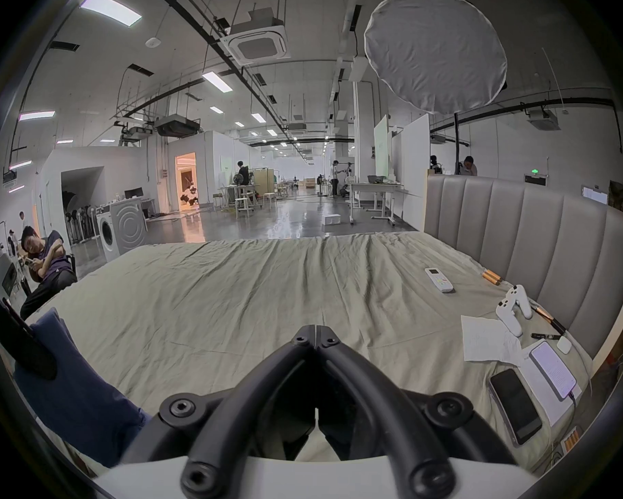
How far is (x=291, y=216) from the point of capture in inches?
170.05

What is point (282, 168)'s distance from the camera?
7.05 m

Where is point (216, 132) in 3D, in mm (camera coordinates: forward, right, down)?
(5912, -3618, -4383)

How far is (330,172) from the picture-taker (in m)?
6.92

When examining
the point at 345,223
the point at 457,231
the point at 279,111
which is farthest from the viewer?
the point at 279,111

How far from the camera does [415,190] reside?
8.842 feet

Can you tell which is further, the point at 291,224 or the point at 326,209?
the point at 326,209

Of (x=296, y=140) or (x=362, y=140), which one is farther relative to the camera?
(x=296, y=140)

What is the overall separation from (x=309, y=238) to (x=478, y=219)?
815mm

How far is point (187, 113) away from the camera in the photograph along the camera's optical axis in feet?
16.31

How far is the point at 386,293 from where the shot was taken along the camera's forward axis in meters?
0.51

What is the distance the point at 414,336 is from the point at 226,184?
7888 millimetres

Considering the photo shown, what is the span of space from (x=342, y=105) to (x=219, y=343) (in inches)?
309.23

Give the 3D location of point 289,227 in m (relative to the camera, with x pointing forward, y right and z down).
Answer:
(3.473, -0.396, -0.394)

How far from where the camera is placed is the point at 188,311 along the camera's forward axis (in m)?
0.45

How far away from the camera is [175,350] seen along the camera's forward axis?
0.31 meters

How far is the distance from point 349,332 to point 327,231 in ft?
8.87

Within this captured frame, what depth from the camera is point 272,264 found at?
72.8cm

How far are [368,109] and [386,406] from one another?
6.73 m

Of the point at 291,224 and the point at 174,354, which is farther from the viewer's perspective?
the point at 291,224

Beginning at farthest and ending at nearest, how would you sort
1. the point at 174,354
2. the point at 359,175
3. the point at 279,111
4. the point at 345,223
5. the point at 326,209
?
the point at 279,111, the point at 359,175, the point at 326,209, the point at 345,223, the point at 174,354

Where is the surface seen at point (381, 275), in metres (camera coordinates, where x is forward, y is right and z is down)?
(0.607, 0.228, 0.086)

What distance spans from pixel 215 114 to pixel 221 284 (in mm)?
8441
